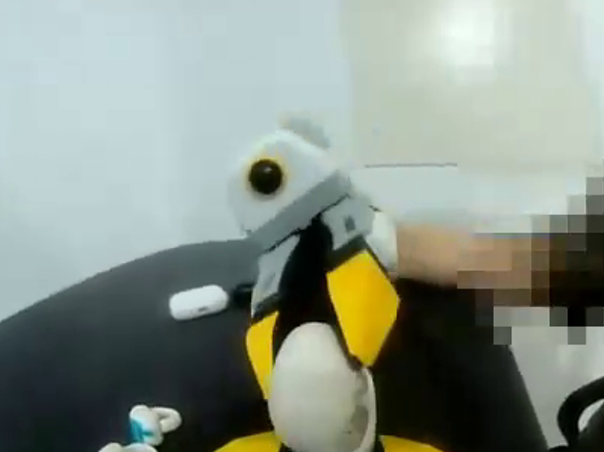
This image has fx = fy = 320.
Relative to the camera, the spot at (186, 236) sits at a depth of 82.0 centimetres.
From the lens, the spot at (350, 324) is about 10.4 centimetres away.
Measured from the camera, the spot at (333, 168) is 19.7 centimetres away.
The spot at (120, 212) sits 65.3 centimetres from the camera.
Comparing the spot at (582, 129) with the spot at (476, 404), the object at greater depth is the spot at (582, 129).
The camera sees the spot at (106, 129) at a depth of 60.0 centimetres.
